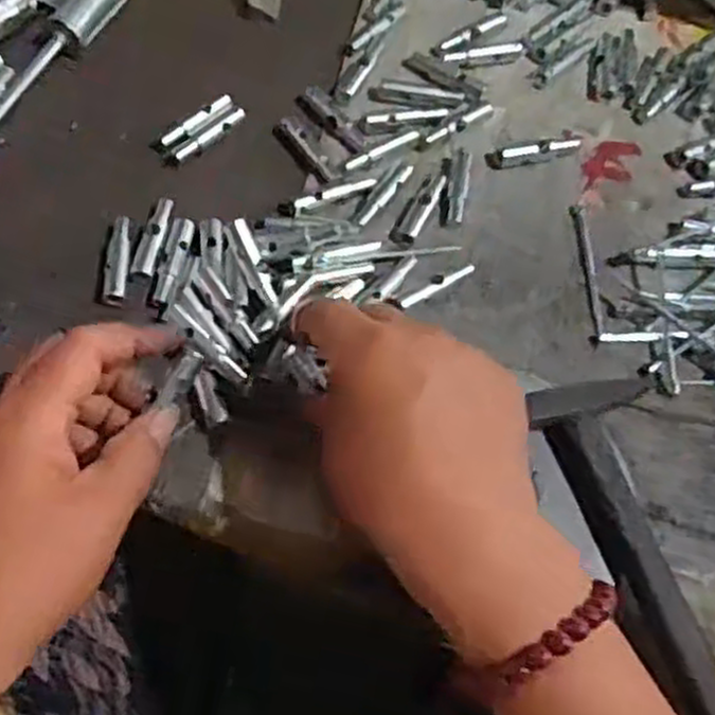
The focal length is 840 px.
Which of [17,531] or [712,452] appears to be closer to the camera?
[17,531]

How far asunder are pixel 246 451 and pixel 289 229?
13.1cm

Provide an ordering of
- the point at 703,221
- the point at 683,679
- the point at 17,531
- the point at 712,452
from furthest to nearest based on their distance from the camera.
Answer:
the point at 703,221, the point at 712,452, the point at 683,679, the point at 17,531

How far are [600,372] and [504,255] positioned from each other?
0.282ft

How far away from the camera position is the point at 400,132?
503 millimetres

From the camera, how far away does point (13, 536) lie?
0.962 feet

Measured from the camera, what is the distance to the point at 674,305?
0.480 m

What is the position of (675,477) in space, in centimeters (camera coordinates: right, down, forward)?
(15.5, 5.9, 43.1)

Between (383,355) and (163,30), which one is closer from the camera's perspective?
(383,355)

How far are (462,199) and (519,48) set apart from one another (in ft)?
0.443

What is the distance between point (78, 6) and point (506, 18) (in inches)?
10.74

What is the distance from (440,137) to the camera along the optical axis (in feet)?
1.665

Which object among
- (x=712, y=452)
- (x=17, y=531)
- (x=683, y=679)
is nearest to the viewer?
(x=17, y=531)

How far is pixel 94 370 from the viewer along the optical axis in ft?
1.057

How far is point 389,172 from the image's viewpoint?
1.593 feet

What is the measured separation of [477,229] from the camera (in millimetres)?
489

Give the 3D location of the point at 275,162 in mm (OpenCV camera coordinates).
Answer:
(-48, -112, 487)

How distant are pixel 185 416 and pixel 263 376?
0.042m

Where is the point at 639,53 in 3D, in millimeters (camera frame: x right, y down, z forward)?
(181, -197, 572)

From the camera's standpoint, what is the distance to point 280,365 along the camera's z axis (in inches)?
16.15

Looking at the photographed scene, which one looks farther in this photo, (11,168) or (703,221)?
(703,221)

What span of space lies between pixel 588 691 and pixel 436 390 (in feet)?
0.386

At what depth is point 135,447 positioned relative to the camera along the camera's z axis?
0.337m
